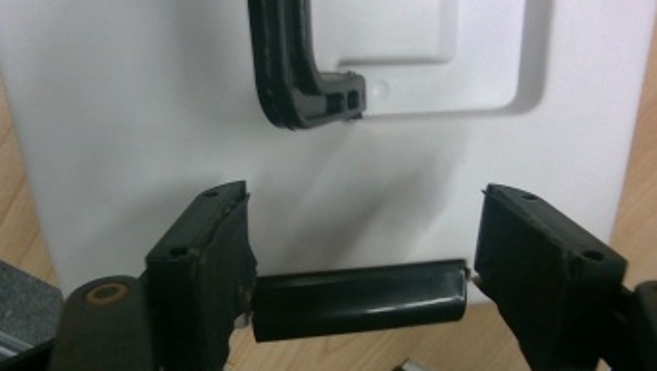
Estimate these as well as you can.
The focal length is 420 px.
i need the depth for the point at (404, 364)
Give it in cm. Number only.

16.6

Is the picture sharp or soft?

Somewhat soft and grainy.

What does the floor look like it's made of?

The floor looks like it's made of light brown wood or a wood-effect material.

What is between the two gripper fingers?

A shiny black bar is between the two gripper fingers.

